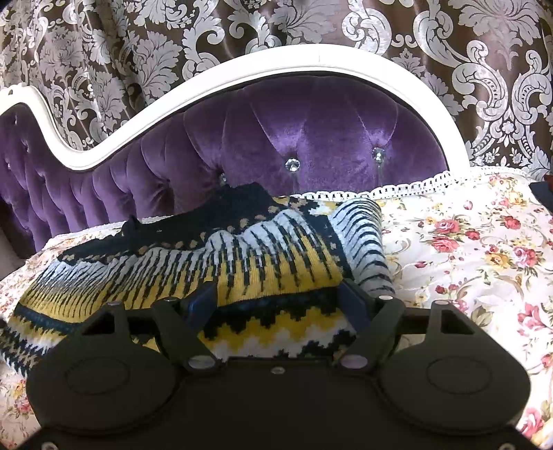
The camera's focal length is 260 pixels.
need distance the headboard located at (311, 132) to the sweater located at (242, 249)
Close to 155 mm.
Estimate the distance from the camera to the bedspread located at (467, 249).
Around 159 mm.
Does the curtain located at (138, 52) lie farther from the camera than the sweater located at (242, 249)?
Yes
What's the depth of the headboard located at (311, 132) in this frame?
268 mm.
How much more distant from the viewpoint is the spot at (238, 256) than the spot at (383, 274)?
My estimate is 47 mm.
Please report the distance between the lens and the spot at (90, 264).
Estimated at 237 mm.
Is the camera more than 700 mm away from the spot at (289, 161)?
No
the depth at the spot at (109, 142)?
393 mm or so.
